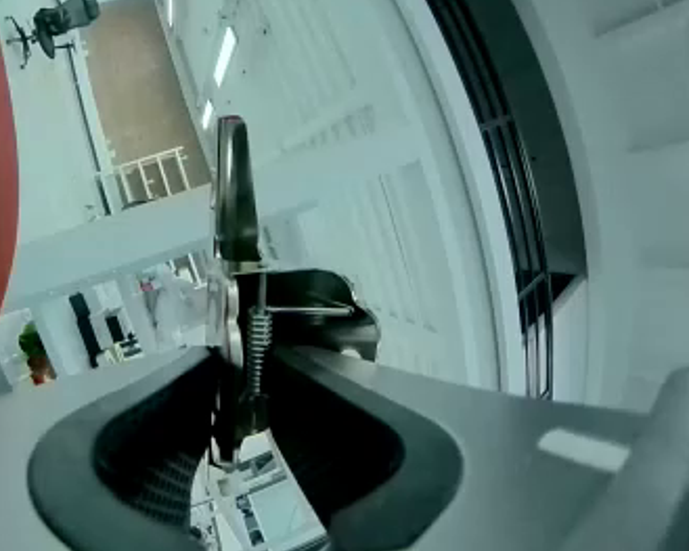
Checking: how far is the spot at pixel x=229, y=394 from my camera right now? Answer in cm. 9.7 centimeters
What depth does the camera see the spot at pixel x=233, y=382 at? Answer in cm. 9.7 centimeters
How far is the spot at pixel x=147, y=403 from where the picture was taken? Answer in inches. 2.5 inches
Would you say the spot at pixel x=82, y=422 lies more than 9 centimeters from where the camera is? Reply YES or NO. NO
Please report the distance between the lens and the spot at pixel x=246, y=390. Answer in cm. 9.7 centimeters
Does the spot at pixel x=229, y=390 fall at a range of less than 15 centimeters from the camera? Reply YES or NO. YES
